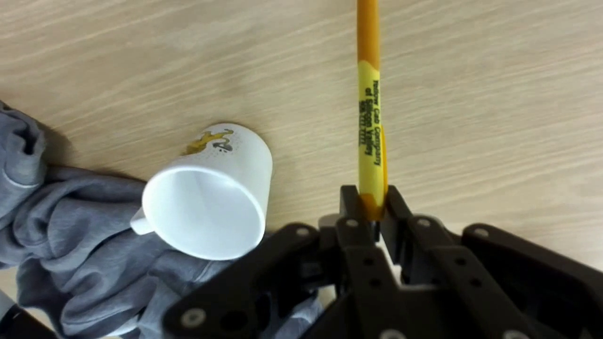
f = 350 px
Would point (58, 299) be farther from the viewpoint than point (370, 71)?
yes

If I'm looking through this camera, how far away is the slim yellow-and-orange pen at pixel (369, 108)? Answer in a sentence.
I'd estimate 15.4 centimetres.

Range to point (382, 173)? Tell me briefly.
About 15.2 centimetres.

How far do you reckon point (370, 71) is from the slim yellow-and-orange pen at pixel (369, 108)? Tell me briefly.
1.7 centimetres

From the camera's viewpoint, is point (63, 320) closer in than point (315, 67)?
no

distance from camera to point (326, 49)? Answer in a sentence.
It's 26.5 centimetres away.

